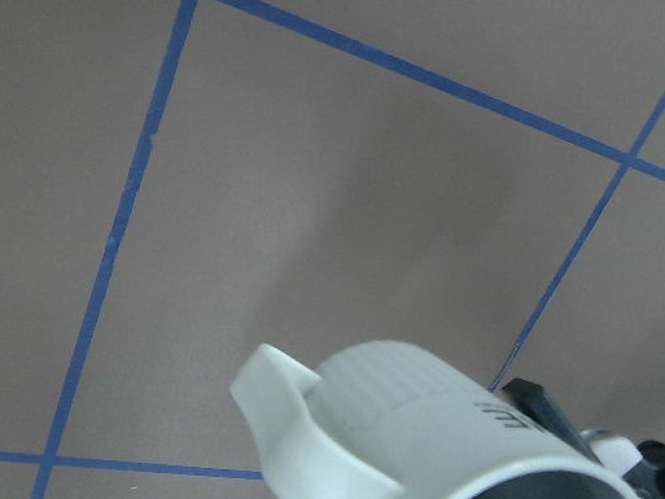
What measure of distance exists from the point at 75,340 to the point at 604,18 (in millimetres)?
471

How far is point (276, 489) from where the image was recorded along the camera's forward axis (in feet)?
0.604

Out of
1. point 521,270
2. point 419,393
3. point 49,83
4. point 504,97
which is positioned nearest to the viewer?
point 419,393

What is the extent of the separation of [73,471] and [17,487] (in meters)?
0.045

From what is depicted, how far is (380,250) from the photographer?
1.635 ft

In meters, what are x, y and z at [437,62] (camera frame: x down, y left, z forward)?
(-0.136, -0.076, 0.437)

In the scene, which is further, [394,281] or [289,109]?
[394,281]

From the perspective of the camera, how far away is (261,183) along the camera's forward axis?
1.446ft

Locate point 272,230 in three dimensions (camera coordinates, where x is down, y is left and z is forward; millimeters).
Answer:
(-15, 46, 461)

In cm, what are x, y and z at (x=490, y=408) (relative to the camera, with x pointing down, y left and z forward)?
(5.4, -5.3, 20.4)

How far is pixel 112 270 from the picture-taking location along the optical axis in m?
0.438

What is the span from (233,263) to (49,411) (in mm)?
190

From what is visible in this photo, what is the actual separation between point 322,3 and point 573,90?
0.721ft

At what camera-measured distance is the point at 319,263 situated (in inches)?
19.18

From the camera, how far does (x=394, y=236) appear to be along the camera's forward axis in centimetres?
49.6

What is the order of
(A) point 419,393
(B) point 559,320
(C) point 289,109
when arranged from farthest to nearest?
(B) point 559,320 > (C) point 289,109 > (A) point 419,393

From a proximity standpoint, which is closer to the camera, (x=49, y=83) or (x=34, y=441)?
(x=49, y=83)

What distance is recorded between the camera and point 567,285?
1.901 ft

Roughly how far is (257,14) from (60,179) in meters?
0.170

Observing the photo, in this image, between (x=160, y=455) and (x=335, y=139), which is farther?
(x=160, y=455)

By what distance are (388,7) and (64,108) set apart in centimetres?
22.3

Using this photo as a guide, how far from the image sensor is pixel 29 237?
40.9 centimetres

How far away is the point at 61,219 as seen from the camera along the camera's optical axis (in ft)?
1.346
